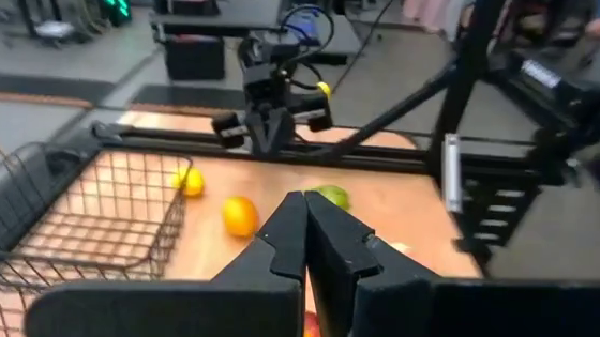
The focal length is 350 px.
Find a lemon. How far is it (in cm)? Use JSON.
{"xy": [195, 178], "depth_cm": 65.0}
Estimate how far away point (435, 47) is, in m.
4.38
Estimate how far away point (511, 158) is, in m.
0.82
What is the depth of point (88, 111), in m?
2.58
